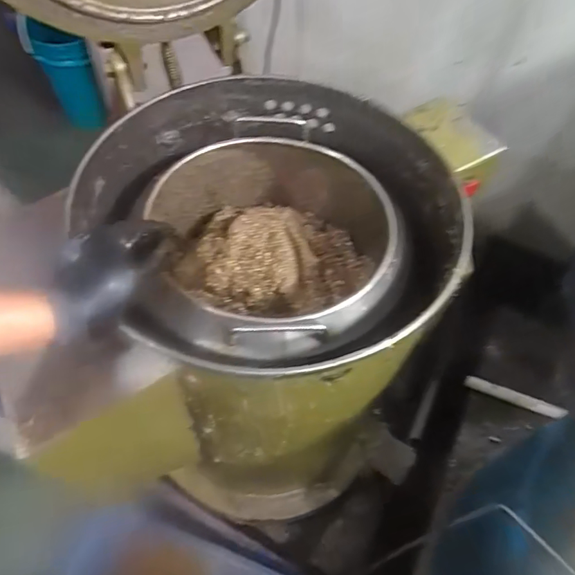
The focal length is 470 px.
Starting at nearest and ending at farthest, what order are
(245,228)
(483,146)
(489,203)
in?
1. (483,146)
2. (245,228)
3. (489,203)

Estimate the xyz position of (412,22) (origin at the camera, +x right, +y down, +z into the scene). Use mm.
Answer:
(367, -778, 1364)

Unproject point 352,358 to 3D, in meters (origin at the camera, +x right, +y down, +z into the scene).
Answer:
(0.063, 0.070, 0.456)

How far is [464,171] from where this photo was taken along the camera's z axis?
0.646 m

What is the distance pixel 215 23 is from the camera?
2.113 ft

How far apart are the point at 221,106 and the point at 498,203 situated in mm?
780

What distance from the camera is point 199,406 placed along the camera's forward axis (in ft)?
1.785

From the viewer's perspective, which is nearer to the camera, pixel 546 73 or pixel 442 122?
pixel 442 122

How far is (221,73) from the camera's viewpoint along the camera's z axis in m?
0.733

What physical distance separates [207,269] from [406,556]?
1.856 ft

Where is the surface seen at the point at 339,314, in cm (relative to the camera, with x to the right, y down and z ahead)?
(6.1, 3.1, 54.7)

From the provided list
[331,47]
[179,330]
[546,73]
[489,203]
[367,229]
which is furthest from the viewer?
[331,47]

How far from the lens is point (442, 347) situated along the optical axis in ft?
3.759

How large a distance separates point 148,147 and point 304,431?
472 mm

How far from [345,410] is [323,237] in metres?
0.311

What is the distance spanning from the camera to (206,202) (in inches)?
31.58

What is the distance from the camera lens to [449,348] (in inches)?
44.68

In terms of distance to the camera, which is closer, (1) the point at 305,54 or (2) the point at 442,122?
(2) the point at 442,122

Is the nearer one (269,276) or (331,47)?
(269,276)

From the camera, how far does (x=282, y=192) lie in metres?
0.823

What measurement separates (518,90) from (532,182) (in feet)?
0.768

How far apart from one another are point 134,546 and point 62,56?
1459mm

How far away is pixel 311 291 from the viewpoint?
687mm
